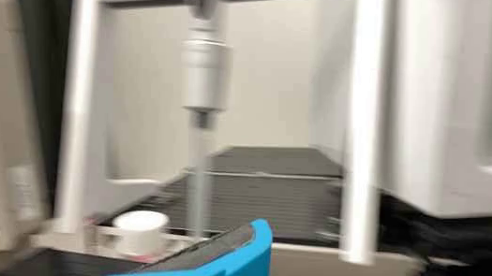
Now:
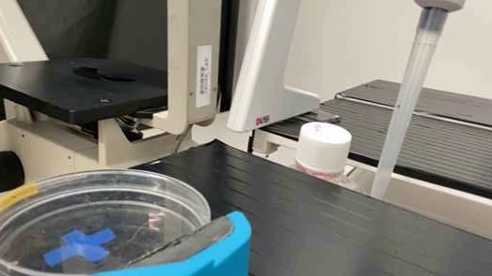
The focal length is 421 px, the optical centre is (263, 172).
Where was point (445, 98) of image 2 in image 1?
[280, 155]
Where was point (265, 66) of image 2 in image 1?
[84, 171]
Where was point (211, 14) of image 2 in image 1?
[20, 136]
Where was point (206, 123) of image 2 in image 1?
[37, 232]
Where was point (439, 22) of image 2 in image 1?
[206, 121]
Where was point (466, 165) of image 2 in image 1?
[276, 218]
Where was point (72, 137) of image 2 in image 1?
out of view
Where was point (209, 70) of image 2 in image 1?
[28, 185]
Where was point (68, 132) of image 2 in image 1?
out of view
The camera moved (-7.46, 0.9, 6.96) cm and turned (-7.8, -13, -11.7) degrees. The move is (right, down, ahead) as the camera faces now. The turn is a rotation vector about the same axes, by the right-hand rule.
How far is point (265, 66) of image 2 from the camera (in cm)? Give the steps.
Match in image 1: (84, 171)
Lens distortion: small
Corrected for the turn = (84, 171) rotated by (7.8, 13, 11.7) degrees = (196, 90)
Parallax in x = 196 - 265 = -69 px
Pixels from centre = 196 - 263 = -67 px
Depth = (focal length × move right - pixels from centre × move ahead) / parallax = (421 × (-7.46) - (-67) × 6.96) / (-69) = (-3140.66 - (-466.32)) / (-69) = -2674.34 / (-69) = 38.8 cm
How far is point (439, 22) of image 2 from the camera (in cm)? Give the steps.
Match in image 1: (206, 121)
Lens distortion: small
Corrected for the turn = (206, 121) rotated by (7.8, 13, 11.7) degrees = (319, 61)
Parallax in x = 319 - 439 = -120 px
Pixels from centre = 319 - 263 = 56 px
Depth = (focal length × move right - pixels from centre × move ahead) / parallax = (421 × (-7.46) - 56 × 6.96) / (-120) = (-3140.66 - 389.76) / (-120) = -3530.42 / (-120) = 29.4 cm
